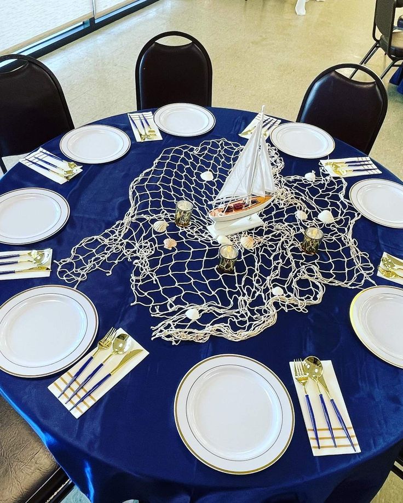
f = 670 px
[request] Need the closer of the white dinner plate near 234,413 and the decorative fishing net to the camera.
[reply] Pretty sure it's the white dinner plate.
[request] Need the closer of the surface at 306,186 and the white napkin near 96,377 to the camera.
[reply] Pretty sure it's the white napkin near 96,377.
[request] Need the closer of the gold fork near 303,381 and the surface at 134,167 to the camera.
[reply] Pretty sure it's the gold fork near 303,381.
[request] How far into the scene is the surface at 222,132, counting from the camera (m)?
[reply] The camera is 2.25 meters from the surface at 222,132.
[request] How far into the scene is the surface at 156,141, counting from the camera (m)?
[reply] Depth: 2.18 meters.
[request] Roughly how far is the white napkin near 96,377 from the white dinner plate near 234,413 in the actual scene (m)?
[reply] Estimated: 0.31 meters.
